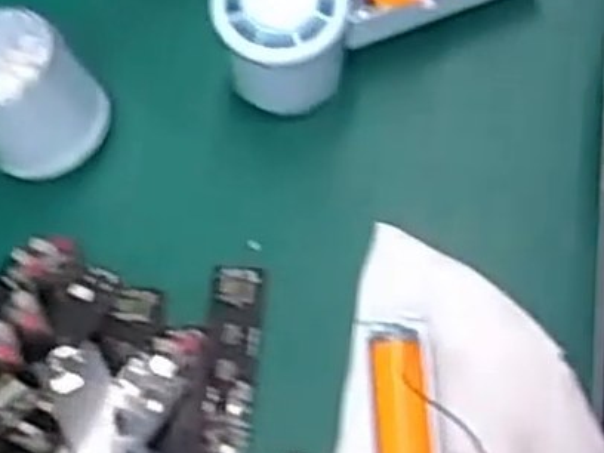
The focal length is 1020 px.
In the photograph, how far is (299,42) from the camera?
1.350ft

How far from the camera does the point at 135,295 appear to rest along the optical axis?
442 millimetres

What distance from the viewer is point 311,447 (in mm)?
421

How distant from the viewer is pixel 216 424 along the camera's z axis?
0.42m

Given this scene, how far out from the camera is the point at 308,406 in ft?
1.41

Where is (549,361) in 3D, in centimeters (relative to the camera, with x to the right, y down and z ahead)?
(10.0, 5.4, 41.3)

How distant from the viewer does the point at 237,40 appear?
0.41 m

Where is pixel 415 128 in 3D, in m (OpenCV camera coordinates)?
(0.054, -0.047, 0.480)

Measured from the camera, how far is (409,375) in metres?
0.40

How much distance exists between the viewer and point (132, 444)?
1.319 ft

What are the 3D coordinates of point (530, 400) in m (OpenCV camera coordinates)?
(0.091, 0.069, 0.411)

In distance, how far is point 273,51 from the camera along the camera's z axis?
41.2cm
